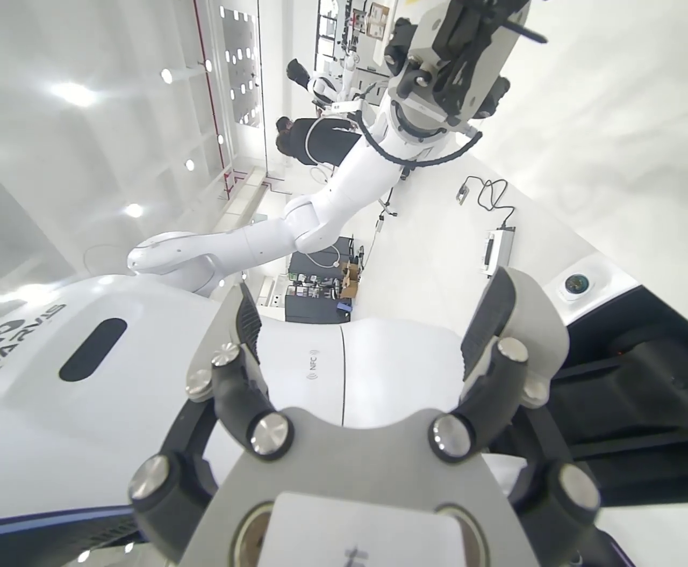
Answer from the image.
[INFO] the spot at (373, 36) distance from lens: 2.36 m
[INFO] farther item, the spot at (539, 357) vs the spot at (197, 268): The spot at (197, 268)
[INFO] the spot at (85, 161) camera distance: 3.62 m
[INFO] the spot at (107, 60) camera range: 3.67 m
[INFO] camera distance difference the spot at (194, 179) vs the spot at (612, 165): 5.29 m
